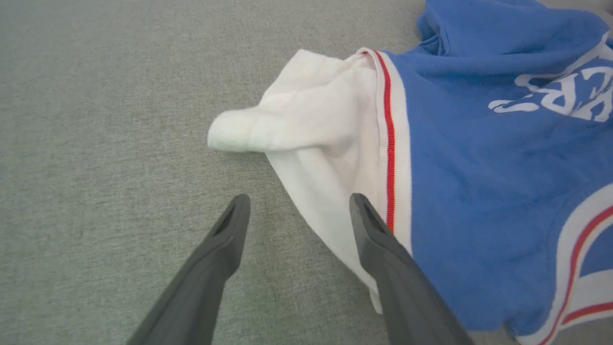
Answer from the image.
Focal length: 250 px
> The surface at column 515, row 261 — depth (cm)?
12.2 cm
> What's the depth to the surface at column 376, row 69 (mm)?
158 mm
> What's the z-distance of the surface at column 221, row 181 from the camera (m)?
0.136 m
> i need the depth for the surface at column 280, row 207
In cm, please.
13.4 cm
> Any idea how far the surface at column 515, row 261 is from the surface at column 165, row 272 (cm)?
17.2 cm
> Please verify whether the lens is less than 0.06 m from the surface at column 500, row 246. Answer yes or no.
no
